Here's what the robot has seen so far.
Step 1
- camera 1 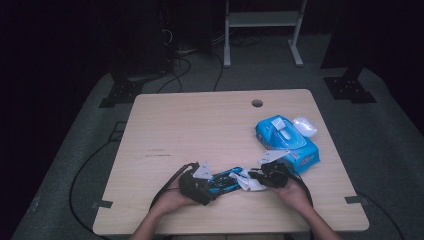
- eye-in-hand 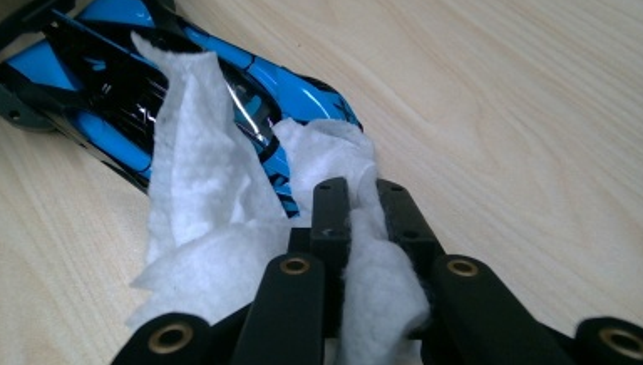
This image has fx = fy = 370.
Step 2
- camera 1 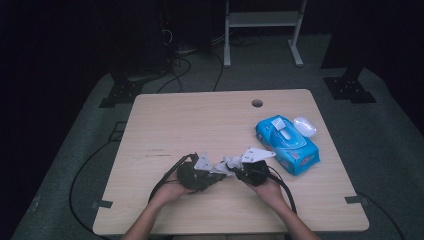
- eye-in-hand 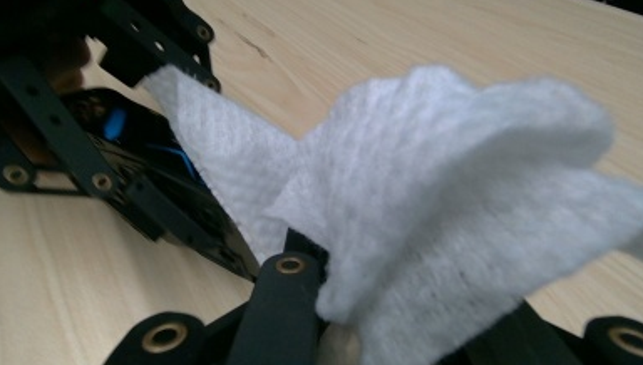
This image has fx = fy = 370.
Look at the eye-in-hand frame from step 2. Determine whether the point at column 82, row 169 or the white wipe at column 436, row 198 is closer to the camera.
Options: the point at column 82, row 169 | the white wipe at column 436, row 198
the white wipe at column 436, row 198
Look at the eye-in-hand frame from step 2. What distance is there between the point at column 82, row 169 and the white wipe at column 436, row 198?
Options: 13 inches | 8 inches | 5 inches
5 inches
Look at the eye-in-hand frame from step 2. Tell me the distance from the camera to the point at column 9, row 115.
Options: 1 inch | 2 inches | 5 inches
5 inches
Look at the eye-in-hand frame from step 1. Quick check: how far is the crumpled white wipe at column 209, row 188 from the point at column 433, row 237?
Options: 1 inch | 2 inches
2 inches
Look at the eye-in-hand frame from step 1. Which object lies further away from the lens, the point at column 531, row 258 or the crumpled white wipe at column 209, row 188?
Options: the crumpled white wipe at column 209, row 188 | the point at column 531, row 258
the point at column 531, row 258
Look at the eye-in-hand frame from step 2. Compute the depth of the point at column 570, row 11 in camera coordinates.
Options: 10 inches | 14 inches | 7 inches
14 inches
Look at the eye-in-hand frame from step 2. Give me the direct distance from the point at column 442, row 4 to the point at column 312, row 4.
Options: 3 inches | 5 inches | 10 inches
5 inches
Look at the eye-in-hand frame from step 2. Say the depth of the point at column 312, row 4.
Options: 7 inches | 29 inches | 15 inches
15 inches
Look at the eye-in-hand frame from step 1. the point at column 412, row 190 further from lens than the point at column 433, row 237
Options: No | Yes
Yes
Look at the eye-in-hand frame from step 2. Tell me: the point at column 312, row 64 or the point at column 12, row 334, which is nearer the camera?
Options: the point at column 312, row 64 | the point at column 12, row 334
the point at column 12, row 334
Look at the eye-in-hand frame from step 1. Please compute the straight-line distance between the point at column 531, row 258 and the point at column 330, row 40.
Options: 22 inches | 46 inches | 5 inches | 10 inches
5 inches
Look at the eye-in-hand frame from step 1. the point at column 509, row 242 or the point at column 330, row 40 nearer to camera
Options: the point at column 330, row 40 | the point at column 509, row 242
the point at column 509, row 242
